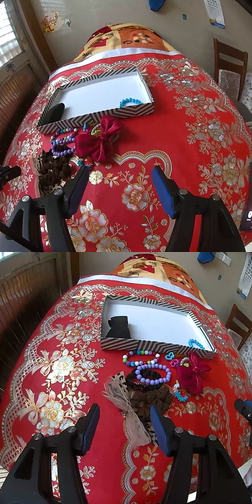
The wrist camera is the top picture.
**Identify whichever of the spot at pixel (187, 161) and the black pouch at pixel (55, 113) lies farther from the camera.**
The black pouch at pixel (55, 113).

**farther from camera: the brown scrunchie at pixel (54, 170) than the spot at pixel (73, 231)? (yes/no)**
Yes.

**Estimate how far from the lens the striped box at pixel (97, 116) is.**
27.3 centimeters.

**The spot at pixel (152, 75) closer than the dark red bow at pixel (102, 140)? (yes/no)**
No.

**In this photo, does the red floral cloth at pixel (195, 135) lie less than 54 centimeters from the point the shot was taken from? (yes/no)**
Yes.

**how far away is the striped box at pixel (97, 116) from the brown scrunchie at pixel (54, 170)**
15.7 centimeters.

